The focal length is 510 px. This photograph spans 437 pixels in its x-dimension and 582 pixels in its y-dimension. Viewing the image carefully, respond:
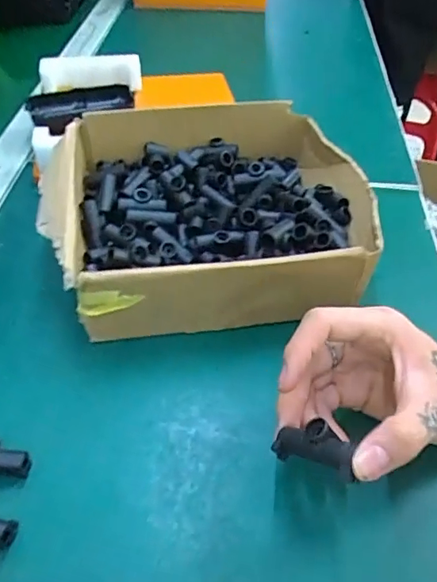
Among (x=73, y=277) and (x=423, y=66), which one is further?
(x=423, y=66)

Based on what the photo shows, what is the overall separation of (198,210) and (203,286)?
117mm

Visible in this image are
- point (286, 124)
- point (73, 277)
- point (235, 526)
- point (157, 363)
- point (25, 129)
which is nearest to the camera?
point (235, 526)

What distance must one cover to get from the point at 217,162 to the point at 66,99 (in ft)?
0.70

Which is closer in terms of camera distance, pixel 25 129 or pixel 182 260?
pixel 182 260

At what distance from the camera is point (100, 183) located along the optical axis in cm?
45.2

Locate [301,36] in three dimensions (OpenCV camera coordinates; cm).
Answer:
(13.7, -41.9, 83.8)

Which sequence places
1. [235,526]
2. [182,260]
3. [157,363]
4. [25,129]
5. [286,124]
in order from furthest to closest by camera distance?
1. [25,129]
2. [286,124]
3. [182,260]
4. [157,363]
5. [235,526]

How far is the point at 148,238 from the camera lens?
1.368ft

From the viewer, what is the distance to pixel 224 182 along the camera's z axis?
17.97 inches

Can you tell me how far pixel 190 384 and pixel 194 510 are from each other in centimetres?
8.2

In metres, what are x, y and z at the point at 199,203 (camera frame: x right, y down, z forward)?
(-0.016, -0.074, 0.434)

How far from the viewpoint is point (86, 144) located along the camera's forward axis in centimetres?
47.3

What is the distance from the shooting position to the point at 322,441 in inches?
9.96

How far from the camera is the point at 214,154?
0.47m

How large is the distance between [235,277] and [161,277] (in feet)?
0.16

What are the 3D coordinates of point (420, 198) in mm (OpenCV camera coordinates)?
(202, -92, 509)

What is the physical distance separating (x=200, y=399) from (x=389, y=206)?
0.31m

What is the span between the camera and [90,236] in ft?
1.39

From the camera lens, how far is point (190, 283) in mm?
333

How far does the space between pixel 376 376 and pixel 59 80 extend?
0.51 metres

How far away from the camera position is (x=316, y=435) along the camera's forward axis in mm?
255

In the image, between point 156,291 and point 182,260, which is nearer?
point 156,291
